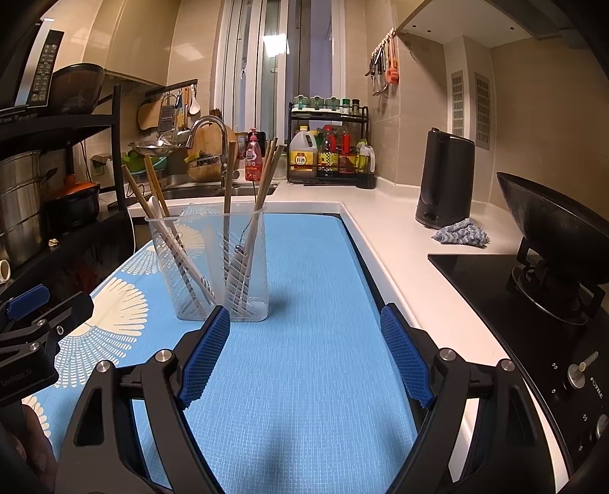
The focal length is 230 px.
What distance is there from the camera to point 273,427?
16.8 cm

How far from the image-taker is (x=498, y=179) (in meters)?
0.285

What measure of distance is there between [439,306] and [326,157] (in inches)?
37.77

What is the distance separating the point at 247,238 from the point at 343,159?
964mm

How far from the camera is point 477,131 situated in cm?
58.3

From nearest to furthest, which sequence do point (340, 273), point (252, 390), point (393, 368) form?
point (252, 390), point (393, 368), point (340, 273)

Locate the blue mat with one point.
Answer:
(311, 341)

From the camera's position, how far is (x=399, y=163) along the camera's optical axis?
78.5 centimetres

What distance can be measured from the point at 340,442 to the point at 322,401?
0.050 m

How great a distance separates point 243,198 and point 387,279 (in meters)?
0.610

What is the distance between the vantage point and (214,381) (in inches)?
8.29

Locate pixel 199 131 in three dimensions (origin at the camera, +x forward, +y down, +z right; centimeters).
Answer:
(96.7, -58.2, -52.0)

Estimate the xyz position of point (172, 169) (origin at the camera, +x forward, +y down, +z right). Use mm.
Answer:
(1184, -477, -787)

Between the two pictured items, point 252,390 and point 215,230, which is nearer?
point 252,390

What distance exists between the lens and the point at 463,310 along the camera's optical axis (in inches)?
9.45

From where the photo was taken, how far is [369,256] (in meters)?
0.407

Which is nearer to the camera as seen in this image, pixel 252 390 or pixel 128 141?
pixel 252 390

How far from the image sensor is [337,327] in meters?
0.297
